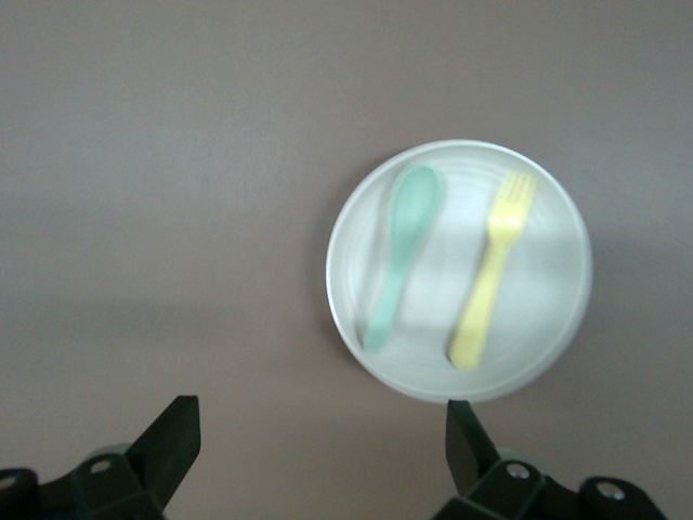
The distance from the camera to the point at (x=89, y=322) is 34 centimetres.
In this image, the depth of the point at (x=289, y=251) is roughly 34 centimetres.
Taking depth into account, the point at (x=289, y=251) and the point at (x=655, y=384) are 33 centimetres apart.
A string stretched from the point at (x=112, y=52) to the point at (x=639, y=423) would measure 53 centimetres.
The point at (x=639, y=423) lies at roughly 36 centimetres from the camera.
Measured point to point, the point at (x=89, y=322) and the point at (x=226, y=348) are 12 centimetres apart.
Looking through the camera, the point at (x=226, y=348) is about 35 centimetres away.
